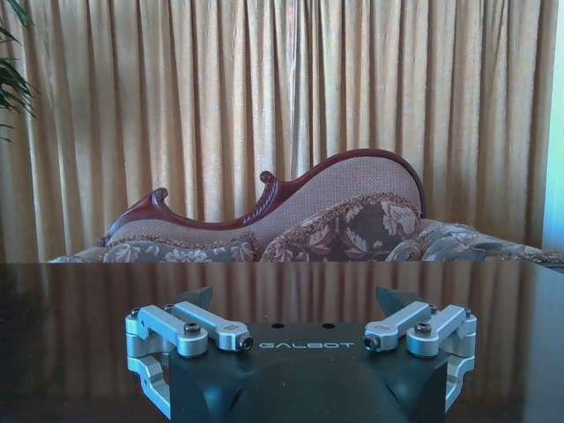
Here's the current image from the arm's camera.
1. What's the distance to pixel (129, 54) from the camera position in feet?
Approx. 7.3 ft.
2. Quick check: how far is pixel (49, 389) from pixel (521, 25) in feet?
Approx. 9.6 ft.
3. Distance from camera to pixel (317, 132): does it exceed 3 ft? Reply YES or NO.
YES.
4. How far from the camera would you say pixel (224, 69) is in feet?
Approx. 7.3 ft.
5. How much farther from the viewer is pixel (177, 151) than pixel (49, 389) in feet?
Approx. 6.7 ft.
